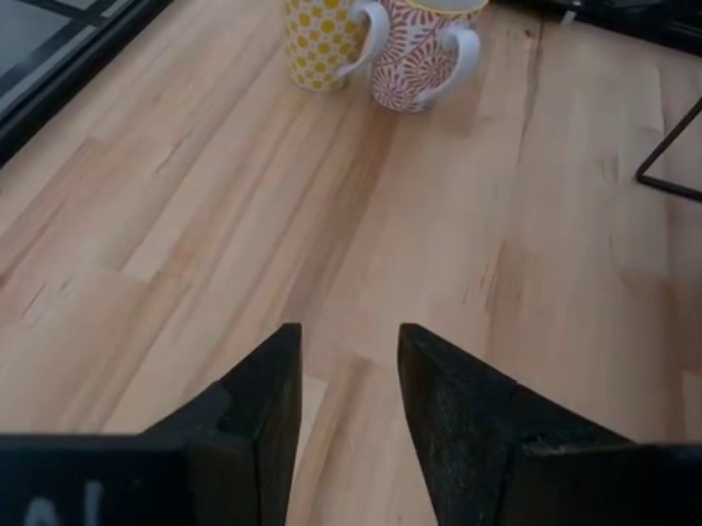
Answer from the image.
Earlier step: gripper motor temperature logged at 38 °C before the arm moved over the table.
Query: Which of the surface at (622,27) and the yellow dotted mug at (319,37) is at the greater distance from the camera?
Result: The surface at (622,27)
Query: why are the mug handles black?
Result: They're not, they're white.
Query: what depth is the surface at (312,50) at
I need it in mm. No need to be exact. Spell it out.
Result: Four hundred thirteen millimetres
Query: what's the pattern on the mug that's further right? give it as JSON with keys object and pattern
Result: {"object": "right mug", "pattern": "reddish radiating bursts on white"}
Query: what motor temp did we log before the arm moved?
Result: The gripper motor was logged at 38 °C.
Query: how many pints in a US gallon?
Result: There are 8 US pints in a US gallon.
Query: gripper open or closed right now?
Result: It's open, with a gap between the two fingers.
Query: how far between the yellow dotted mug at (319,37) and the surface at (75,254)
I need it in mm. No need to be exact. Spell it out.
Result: Two hundred sixty-three millimetres
